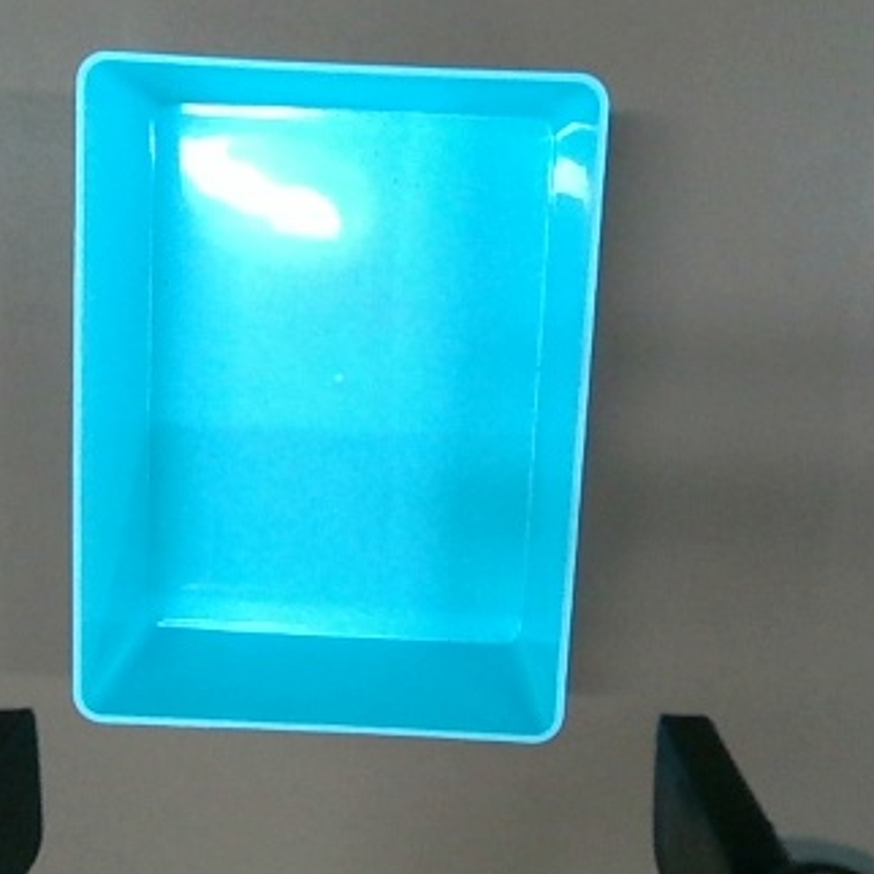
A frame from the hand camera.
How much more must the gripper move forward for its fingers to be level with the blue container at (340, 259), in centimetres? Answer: 42.9 centimetres
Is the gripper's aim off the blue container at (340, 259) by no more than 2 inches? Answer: no
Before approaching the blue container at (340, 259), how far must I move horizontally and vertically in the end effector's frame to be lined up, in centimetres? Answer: left 3.1 centimetres; up 9.1 centimetres
